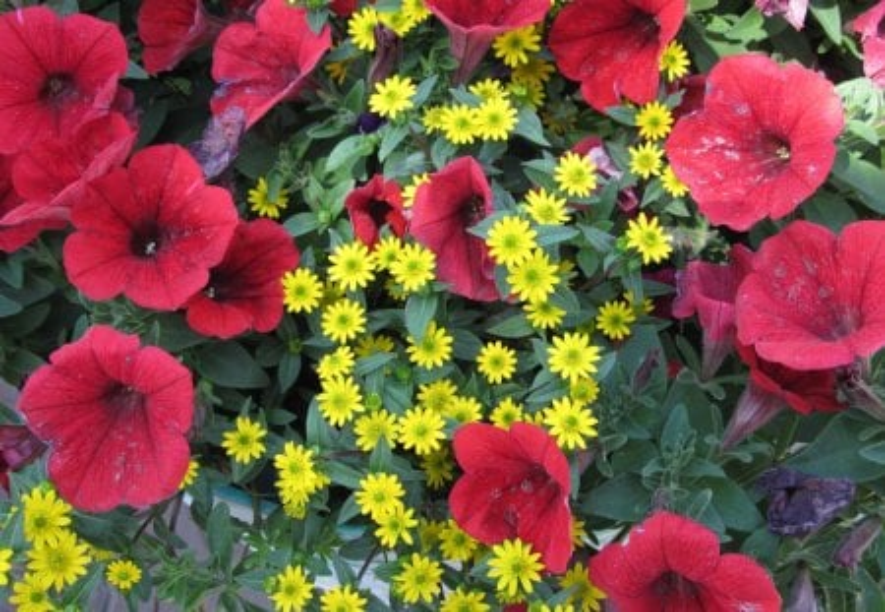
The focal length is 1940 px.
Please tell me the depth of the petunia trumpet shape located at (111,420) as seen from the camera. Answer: 28.9 inches
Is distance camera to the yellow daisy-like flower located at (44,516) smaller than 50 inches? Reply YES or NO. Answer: YES
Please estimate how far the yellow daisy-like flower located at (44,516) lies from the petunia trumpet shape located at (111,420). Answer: 1.7 inches
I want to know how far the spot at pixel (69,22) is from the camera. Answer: 30.7 inches
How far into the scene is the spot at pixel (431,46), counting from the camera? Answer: 31.2 inches
